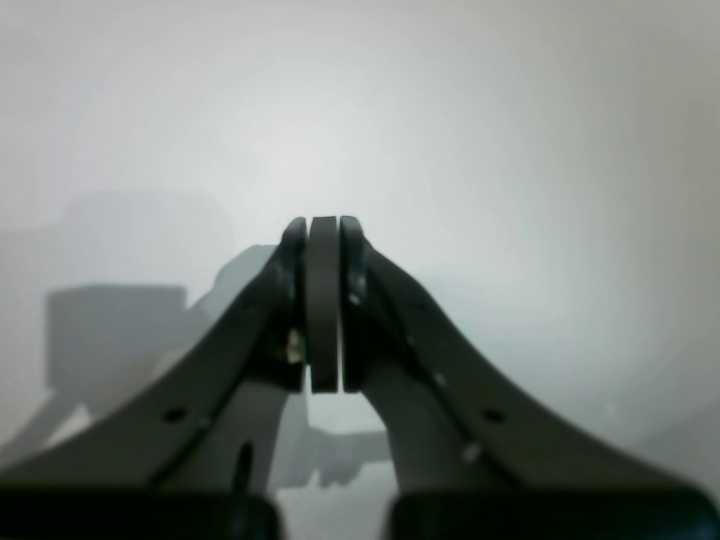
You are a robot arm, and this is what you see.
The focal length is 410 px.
lens-to-point at column 541, row 166 distance (cm) = 18.2
distance camera to the point at column 485, row 256 (cm) = 17.7
the point at column 30, row 81 or the point at column 120, row 456 in front = point at column 120, row 456
estimated depth of the point at column 222, row 142 (cm) = 15.0
depth reading for the point at column 157, row 347 (cm) = 15.0
true distance the point at column 157, row 347 to the point at column 485, row 256 (cm) = 13.5
measured depth of the point at column 172, row 329 (cm) = 15.0
